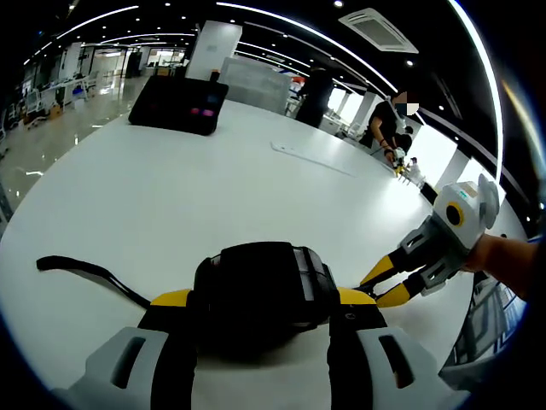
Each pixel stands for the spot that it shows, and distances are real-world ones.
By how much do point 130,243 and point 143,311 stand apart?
7.1 centimetres

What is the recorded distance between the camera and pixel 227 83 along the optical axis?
0.818m

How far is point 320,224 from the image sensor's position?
0.892 feet

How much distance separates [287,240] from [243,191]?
99mm

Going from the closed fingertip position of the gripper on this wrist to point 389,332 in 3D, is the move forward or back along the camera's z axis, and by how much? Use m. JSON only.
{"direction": "back", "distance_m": 0.066}

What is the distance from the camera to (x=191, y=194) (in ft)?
0.726

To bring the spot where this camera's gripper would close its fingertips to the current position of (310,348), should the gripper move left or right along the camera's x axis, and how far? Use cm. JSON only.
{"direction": "right", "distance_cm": 3.4}

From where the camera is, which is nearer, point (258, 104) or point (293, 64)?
point (258, 104)

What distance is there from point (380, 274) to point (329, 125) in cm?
334.2

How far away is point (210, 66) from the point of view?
3.098 m

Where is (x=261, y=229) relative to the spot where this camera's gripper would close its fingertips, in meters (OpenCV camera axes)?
(-0.012, -0.032, 0.104)

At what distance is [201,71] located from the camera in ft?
10.198

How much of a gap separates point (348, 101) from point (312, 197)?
21.244 feet

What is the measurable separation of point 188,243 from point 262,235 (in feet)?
0.282

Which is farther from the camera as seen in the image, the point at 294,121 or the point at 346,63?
the point at 346,63

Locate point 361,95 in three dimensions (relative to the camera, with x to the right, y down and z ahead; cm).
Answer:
(321.0, -388.4, 470.7)

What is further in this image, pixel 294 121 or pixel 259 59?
pixel 259 59

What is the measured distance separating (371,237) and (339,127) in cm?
343.9

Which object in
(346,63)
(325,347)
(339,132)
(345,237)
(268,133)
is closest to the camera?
(325,347)

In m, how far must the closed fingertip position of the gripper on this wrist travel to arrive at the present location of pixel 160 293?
0.093

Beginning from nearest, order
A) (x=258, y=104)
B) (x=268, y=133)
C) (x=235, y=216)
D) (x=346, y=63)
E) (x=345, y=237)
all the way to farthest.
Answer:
1. (x=235, y=216)
2. (x=345, y=237)
3. (x=268, y=133)
4. (x=258, y=104)
5. (x=346, y=63)

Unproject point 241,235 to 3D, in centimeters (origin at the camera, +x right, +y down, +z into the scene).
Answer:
(-3.0, 3.1, 20.1)

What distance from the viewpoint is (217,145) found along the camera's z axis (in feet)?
1.174

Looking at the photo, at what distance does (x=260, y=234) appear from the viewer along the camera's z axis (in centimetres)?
21.3

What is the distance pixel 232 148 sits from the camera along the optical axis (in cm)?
37.1

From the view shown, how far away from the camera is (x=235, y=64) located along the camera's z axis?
780 millimetres

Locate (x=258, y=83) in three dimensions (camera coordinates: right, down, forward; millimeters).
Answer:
(-60, -742, 888)
